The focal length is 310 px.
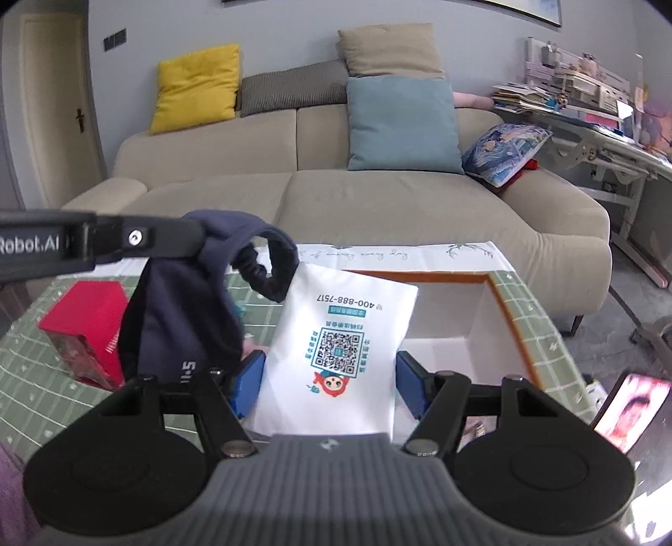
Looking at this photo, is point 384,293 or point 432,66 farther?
point 432,66

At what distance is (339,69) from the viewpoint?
1.156 meters

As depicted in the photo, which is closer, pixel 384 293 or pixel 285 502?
pixel 285 502

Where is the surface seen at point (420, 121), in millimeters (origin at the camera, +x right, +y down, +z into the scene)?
(343, -618, 1062)

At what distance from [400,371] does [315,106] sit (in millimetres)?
1339

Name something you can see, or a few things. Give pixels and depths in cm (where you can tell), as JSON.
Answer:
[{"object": "green checked worktop", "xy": [24, 369]}, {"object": "red carton", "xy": [90, 319], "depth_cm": 32.4}, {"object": "limp navy knitted sock", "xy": [185, 310]}, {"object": "flat white printed packet", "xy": [336, 336], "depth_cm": 13.6}, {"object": "orange-rimmed white box", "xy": [479, 325], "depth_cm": 39.0}]

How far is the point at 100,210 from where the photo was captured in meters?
1.004

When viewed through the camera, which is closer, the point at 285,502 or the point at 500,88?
the point at 285,502

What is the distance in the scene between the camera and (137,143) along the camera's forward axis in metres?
1.231

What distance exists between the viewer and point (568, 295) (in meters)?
0.743

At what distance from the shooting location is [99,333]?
0.338 m

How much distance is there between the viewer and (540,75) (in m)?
1.068

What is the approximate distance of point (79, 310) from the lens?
1.114 ft

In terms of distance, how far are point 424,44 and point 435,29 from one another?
0.154 metres

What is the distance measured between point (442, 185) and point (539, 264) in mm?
415

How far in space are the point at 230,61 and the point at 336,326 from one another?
5.021ft

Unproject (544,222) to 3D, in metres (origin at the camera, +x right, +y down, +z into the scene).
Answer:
(0.632, -0.180, 0.765)

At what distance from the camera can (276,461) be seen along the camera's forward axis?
2.04 inches
